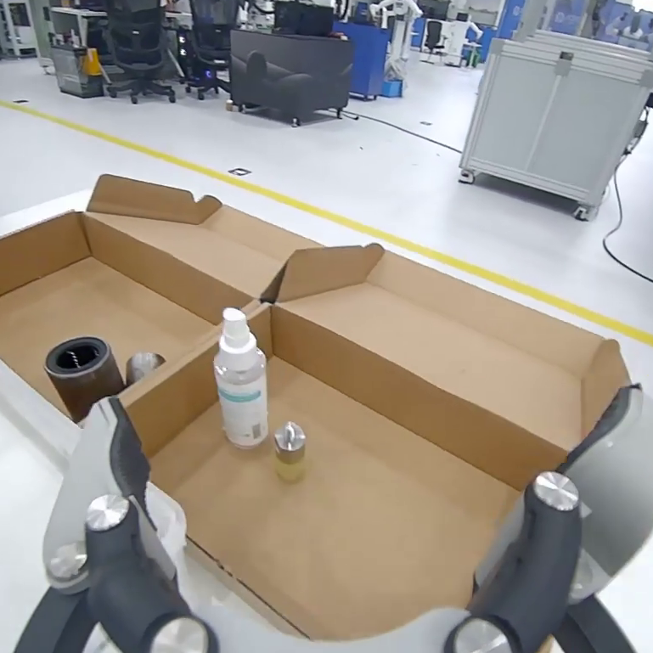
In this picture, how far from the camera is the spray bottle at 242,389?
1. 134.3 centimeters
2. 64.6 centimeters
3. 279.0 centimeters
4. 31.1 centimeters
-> 4. 31.1 centimeters
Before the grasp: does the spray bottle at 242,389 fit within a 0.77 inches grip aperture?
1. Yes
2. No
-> 2. No
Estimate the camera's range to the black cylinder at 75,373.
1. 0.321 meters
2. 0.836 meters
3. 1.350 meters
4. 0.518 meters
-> 1. 0.321 meters
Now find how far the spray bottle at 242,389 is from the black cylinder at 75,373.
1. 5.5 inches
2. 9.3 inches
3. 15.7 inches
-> 1. 5.5 inches
